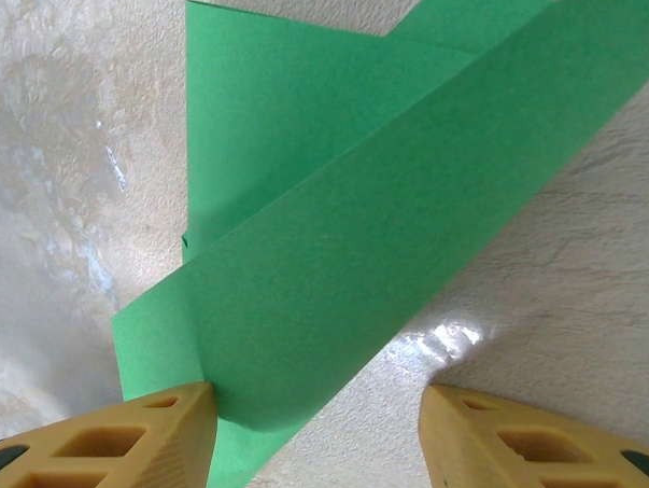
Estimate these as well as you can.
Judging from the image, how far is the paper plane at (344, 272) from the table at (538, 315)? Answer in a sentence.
The paper plane at (344, 272) and the table at (538, 315) are 3.4 cm apart.
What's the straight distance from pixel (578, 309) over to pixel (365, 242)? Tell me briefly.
The Euclidean distance from pixel (578, 309) to pixel (365, 242) measures 3.6 cm.
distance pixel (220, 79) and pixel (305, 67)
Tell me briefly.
The estimated distance from pixel (305, 67) to pixel (220, 79) is 2.0 cm.
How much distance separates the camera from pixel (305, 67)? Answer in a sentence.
Relative to the camera, pixel (305, 67) sits at a depth of 7.4 cm.
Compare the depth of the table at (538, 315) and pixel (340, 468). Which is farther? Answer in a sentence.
Checking the table at (538, 315) against pixel (340, 468), the farther from the camera turns out to be pixel (340, 468).
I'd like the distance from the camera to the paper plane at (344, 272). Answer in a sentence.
The estimated depth of the paper plane at (344, 272) from the camera is 7.7 cm.
